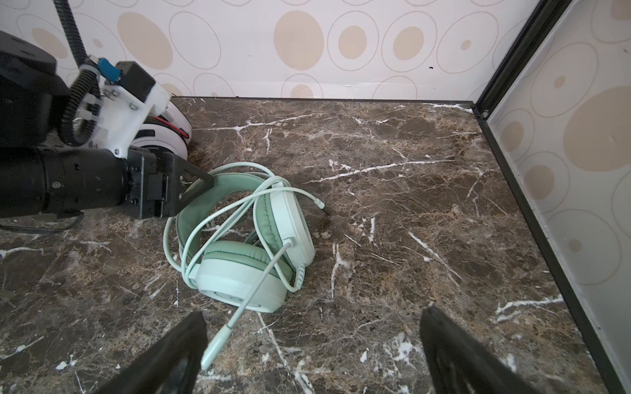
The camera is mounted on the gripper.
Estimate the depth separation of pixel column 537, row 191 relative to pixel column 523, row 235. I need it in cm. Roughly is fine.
7
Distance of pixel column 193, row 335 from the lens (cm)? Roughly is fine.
8
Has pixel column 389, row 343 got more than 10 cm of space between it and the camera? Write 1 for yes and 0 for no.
1
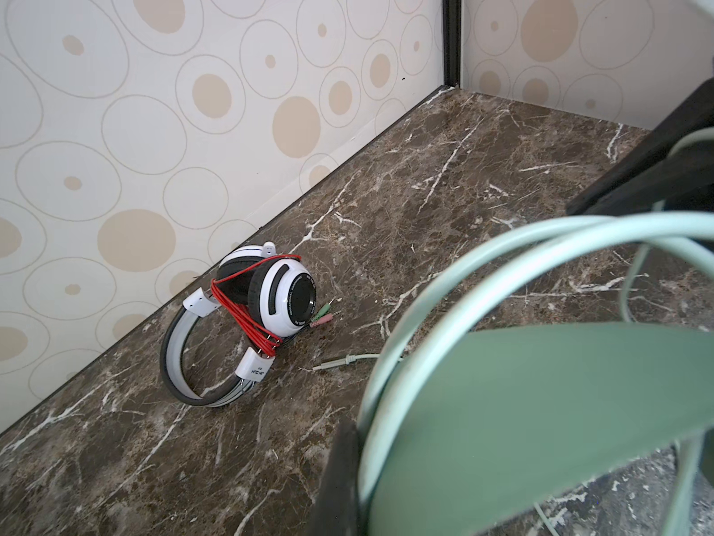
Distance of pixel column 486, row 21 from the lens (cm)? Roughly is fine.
63
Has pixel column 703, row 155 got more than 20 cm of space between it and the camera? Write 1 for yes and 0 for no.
0
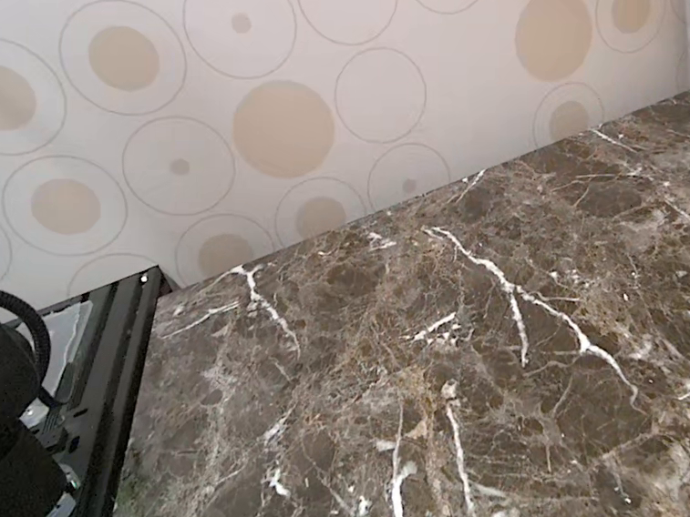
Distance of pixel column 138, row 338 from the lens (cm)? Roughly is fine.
66
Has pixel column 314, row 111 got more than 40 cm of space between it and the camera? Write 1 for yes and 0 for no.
1
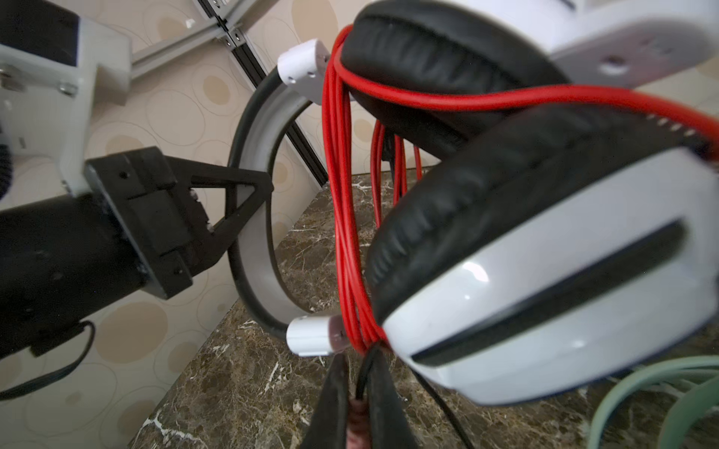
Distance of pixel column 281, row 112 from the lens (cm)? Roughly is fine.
18
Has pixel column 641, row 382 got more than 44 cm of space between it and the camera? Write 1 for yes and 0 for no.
0
